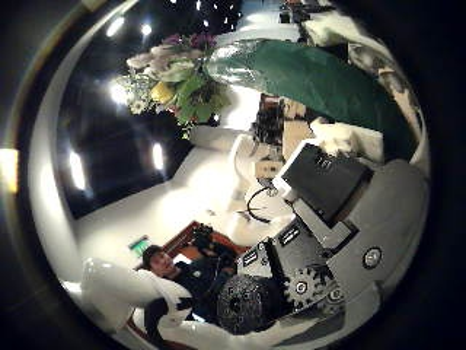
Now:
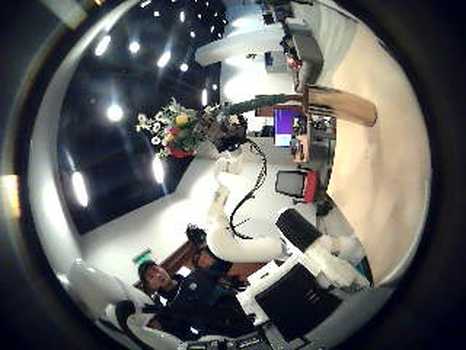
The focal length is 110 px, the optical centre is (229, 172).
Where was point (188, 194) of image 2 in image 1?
[187, 182]
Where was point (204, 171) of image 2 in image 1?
[204, 160]
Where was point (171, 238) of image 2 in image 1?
[169, 226]
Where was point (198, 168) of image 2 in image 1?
[198, 157]
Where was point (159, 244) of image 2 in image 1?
[157, 231]
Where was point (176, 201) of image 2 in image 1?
[175, 189]
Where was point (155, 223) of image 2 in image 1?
[152, 210]
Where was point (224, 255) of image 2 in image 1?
[242, 240]
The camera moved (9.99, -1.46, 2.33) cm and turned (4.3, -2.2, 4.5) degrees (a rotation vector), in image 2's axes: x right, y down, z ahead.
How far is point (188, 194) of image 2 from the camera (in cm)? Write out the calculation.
Match in image 1: (187, 182)
Lens distortion: small
Corrected for the turn = (187, 182) rotated by (-4.3, 2.2, -4.5) degrees = (193, 193)
Disparity in x = 193 − 188 = 5 px, too small to triangulate
Estimated depth ≈ 254.9 cm
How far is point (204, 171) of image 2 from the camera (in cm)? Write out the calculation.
Match in image 1: (204, 160)
Lens distortion: small
Corrected for the turn = (204, 160) rotated by (-4.3, 2.2, -4.5) degrees = (208, 170)
Disparity in x = 208 − 204 = 4 px, too small to triangulate
Estimated depth ≈ 291.0 cm
